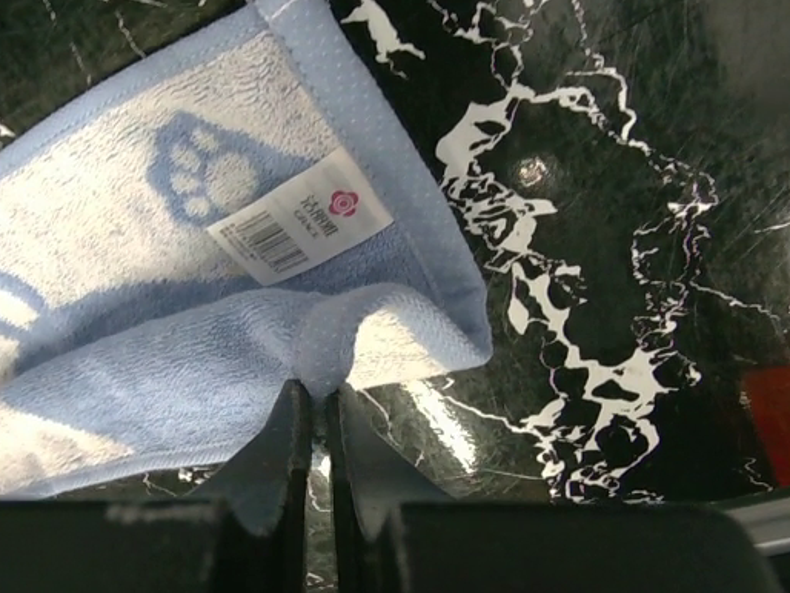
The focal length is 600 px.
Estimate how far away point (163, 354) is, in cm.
19.2
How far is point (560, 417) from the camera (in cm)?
23.7
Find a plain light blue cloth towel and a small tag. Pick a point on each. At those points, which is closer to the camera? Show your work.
Plain light blue cloth towel: pixel (46, 332), depth: about 22.7 cm
Small tag: pixel (323, 211), depth: about 18.2 cm
Depths: 18.2 < 22.7
Closer to the camera: small tag
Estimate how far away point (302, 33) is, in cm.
15.2
